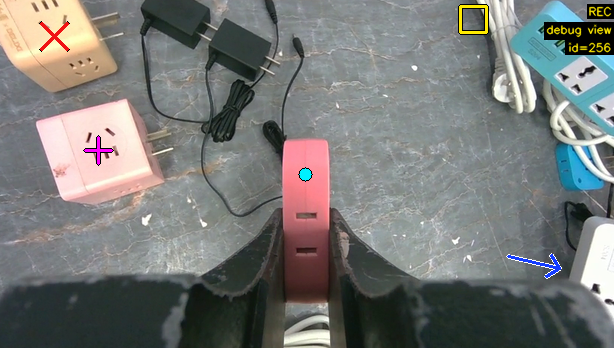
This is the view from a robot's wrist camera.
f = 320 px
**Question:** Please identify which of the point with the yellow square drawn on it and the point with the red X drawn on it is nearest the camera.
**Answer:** point with the red X drawn on it

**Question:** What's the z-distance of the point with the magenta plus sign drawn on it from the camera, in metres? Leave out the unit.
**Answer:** 0.224

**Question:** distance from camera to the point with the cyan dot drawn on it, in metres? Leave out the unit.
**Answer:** 0.113

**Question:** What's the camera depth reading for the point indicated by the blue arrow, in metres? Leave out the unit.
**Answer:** 0.385

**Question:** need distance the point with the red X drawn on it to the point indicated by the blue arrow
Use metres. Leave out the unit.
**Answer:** 0.554

